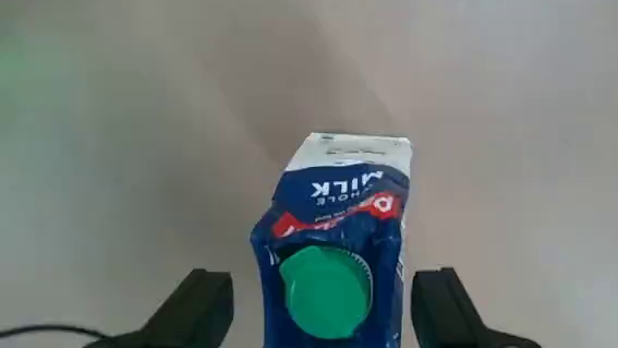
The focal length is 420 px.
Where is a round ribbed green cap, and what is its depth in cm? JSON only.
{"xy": [328, 282], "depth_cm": 15.1}
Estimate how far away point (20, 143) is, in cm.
35.2
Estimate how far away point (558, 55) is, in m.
0.30
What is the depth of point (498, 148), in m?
0.32
